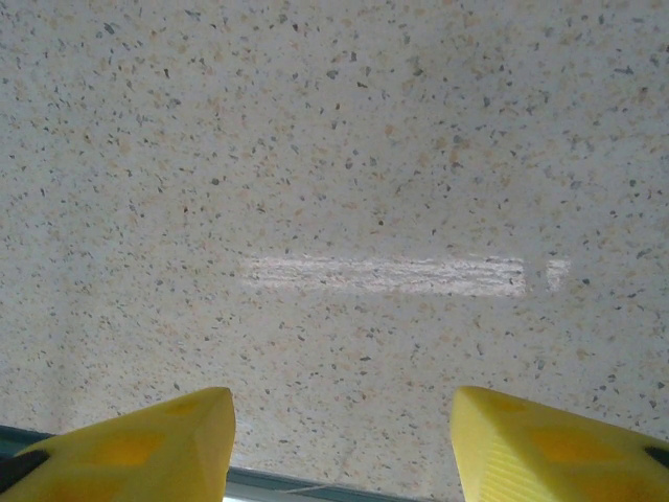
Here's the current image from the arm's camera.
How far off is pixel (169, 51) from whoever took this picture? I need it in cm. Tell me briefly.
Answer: The depth of pixel (169, 51) is 16.6cm.
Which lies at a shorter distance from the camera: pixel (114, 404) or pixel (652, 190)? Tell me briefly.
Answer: Checking pixel (114, 404) against pixel (652, 190), the one with less depth is pixel (652, 190).
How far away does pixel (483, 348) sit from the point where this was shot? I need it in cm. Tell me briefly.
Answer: The estimated depth of pixel (483, 348) from the camera is 18.4cm.
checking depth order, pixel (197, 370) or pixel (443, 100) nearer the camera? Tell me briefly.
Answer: Between pixel (197, 370) and pixel (443, 100), the one more in the foreground is pixel (443, 100).
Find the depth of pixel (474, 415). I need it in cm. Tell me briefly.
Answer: The distance between the lens and pixel (474, 415) is 7.9cm.
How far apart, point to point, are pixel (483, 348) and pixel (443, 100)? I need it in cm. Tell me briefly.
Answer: A string stretched from pixel (483, 348) to pixel (443, 100) would measure 10.8cm.
